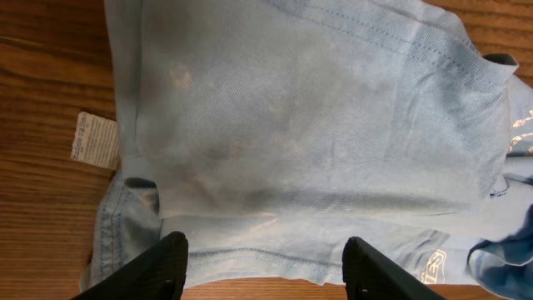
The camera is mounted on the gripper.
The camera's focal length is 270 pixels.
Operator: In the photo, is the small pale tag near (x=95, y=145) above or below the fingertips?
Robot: above
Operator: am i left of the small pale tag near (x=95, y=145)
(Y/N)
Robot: N
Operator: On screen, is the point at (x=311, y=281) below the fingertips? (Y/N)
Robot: Y
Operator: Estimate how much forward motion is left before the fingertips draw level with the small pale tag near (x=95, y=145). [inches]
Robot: 2.0 in
